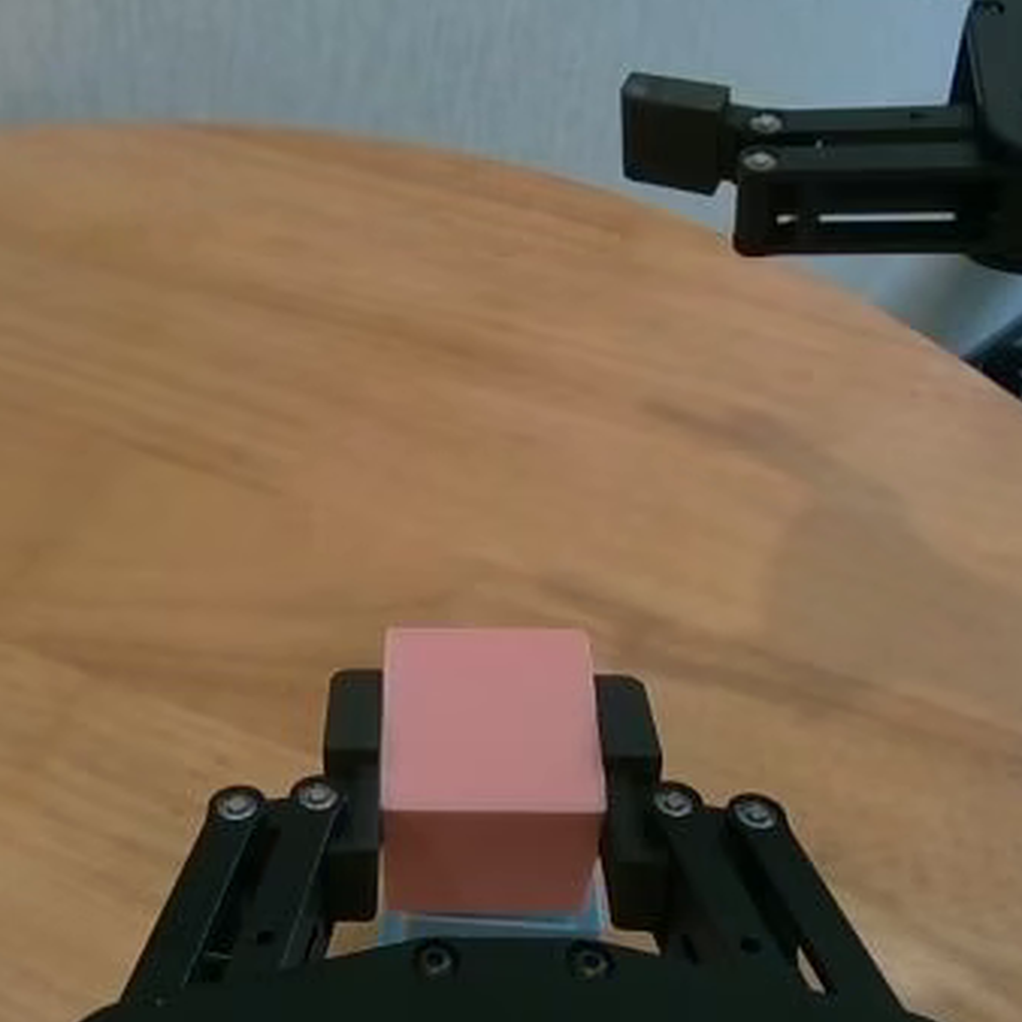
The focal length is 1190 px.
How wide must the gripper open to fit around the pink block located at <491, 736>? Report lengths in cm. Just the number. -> 2.9
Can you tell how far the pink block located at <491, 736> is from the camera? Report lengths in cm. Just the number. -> 16.0
